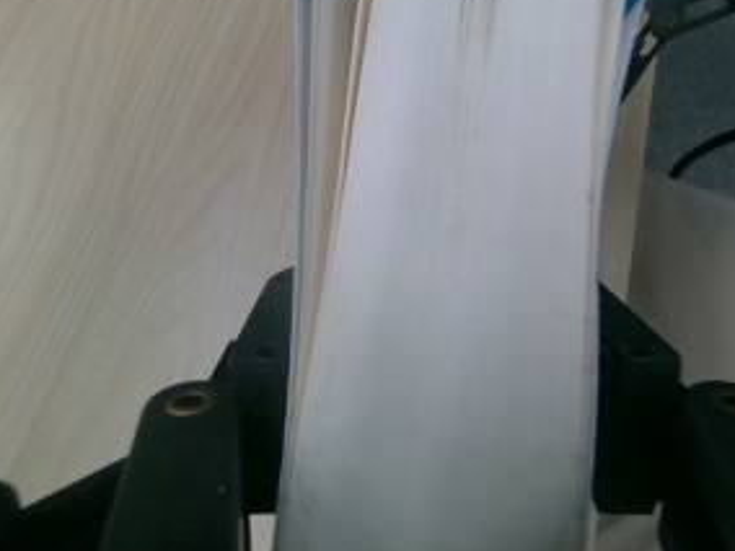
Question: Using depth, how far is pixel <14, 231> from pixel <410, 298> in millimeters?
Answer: Approx. 328 millimetres

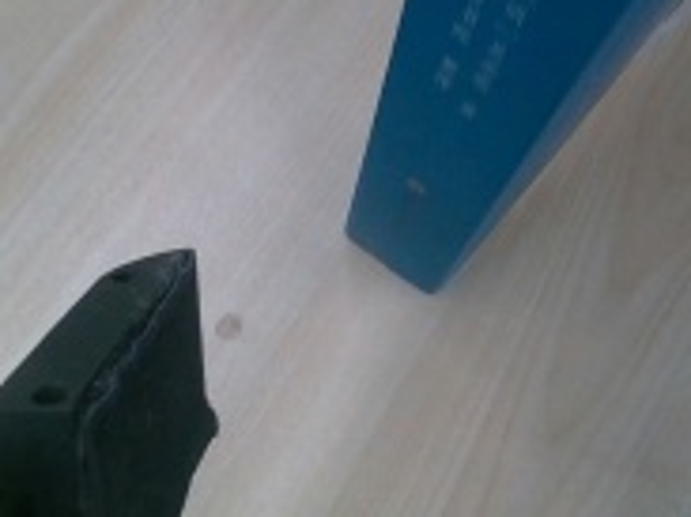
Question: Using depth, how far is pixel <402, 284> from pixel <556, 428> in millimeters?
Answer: Approx. 52 millimetres

